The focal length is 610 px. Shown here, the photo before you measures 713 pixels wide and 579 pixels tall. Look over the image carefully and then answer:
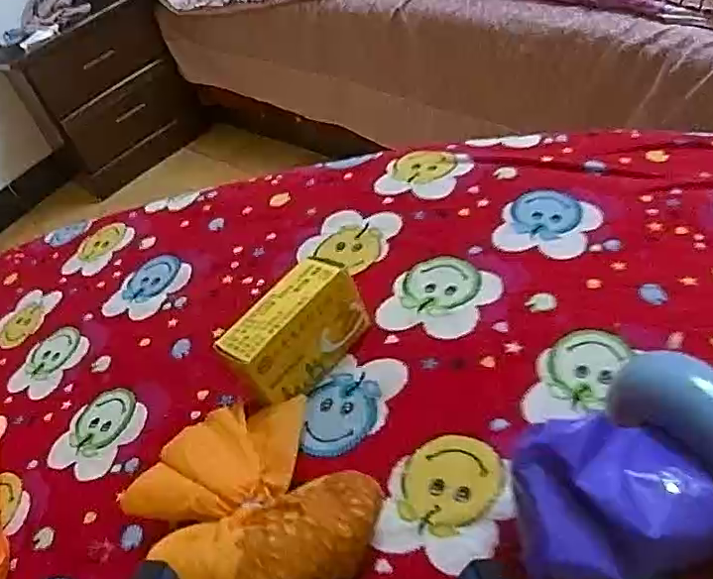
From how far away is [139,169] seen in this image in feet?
5.676

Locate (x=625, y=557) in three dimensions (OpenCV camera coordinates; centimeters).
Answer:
(5.6, 5.1, 10.6)

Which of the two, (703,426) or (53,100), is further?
(53,100)

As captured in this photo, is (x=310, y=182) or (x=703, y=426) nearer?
(x=703, y=426)

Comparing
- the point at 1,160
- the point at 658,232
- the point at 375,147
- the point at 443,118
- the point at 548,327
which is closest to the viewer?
the point at 548,327

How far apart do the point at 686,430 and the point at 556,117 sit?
78.9 centimetres

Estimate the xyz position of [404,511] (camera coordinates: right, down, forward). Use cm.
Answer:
(1.2, 5.5, 14.4)

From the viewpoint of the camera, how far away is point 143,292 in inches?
9.79

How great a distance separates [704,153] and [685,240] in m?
0.065

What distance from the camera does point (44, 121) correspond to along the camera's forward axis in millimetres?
1643

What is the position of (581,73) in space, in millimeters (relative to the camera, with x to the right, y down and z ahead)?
(299, -300, 745)

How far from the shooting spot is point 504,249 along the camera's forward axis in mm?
210

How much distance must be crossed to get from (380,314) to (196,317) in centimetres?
7.2

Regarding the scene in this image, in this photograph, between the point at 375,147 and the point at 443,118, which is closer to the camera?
the point at 443,118

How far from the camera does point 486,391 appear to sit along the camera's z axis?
0.166m

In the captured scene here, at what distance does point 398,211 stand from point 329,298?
73mm

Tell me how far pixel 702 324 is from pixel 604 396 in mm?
43

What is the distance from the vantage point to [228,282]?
236 millimetres

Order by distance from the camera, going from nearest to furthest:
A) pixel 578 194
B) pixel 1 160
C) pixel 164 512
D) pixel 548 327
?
pixel 164 512
pixel 548 327
pixel 578 194
pixel 1 160

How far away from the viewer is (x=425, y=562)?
13.2 cm

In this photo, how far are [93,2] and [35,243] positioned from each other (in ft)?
5.024

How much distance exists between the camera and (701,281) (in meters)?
0.177

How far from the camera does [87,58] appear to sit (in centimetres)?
150.2
